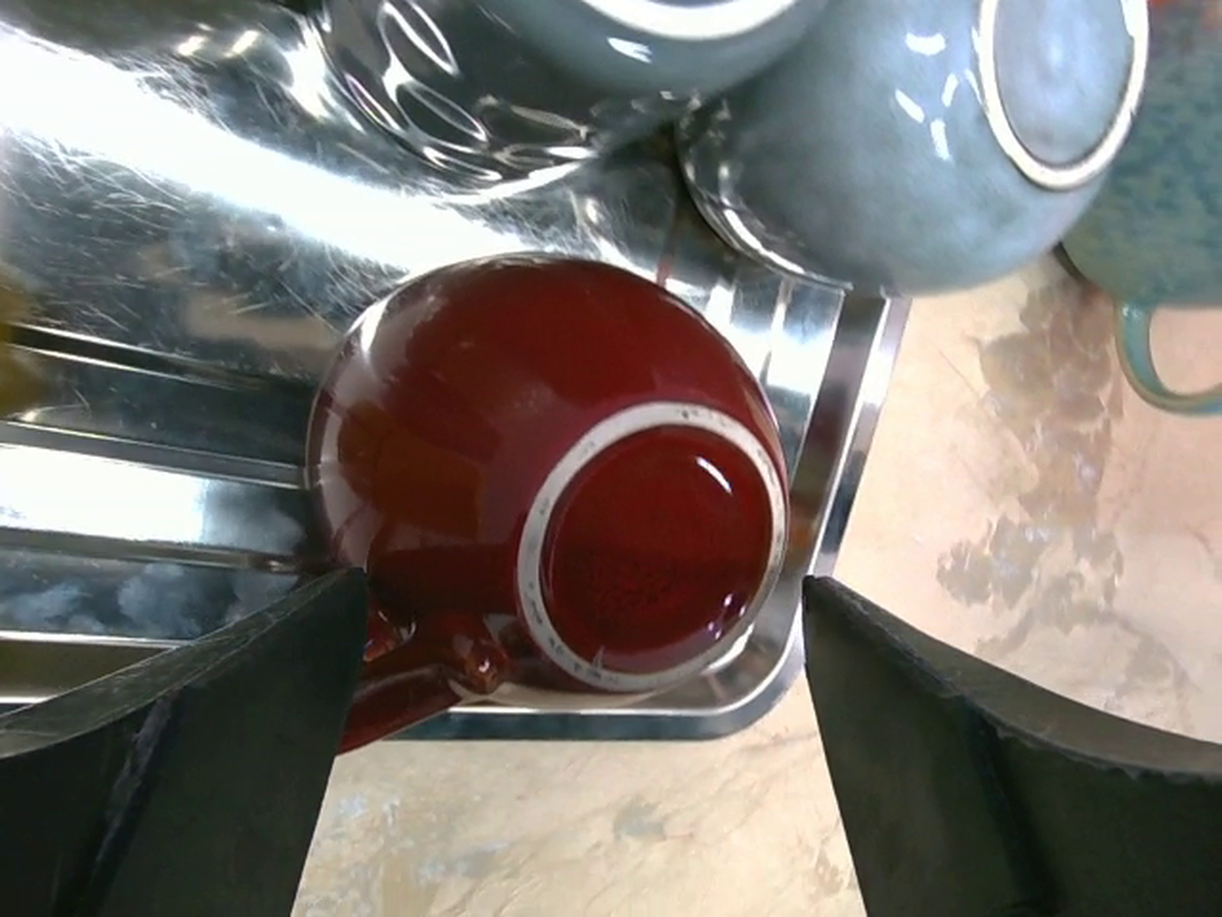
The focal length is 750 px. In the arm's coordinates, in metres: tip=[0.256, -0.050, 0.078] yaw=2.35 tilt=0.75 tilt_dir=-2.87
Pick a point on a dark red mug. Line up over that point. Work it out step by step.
Dark red mug: at (554, 478)
Going straight down, the gripper lands at: (582, 587)
Error right in the image ≈ -0.012 m
Error up in the image ≈ 0.028 m
Image right, in the arm's axes = (cos(yaw), sin(yaw)) = (cos(2.35), sin(2.35)) = (-0.703, 0.711)
Image up, in the arm's axes = (-sin(yaw), cos(yaw)) = (-0.711, -0.703)
Move = error right × image right + error up × image up = -0.012 × (-0.703, 0.711) + 0.028 × (-0.711, -0.703) = (-0.011, -0.028) m
Goal = tip + move = (0.256, -0.050) + (-0.011, -0.028) = (0.245, -0.078) m
Distance to move = √((-0.011)² + (-0.028)²) = 0.030 m
Lined up before moving (within 0.02 m)? 0.030 ≥ 0.02, so no
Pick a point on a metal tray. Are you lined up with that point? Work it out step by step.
Metal tray: at (841, 459)
Going straight down, the gripper lands at: (582, 587)
Error right in the image ≈ 0.118 m
Error up in the image ≈ 0.006 m
Image right, in the arm's axes = (cos(yaw), sin(yaw)) = (cos(2.35), sin(2.35)) = (-0.703, 0.711)
Image up, in the arm's axes = (-sin(yaw), cos(yaw)) = (-0.711, -0.703)
Move = error right × image right + error up × image up = 0.118 × (-0.703, 0.711) + 0.006 × (-0.711, -0.703) = (-0.087, 0.080) m
Goal = tip + move = (0.256, -0.050) + (-0.087, 0.080) = (0.169, 0.030) m
Distance to move = √((-0.087)² + 0.080²) = 0.118 m
Lined up (within 0.02 m)? 0.118 ≥ 0.02, so no
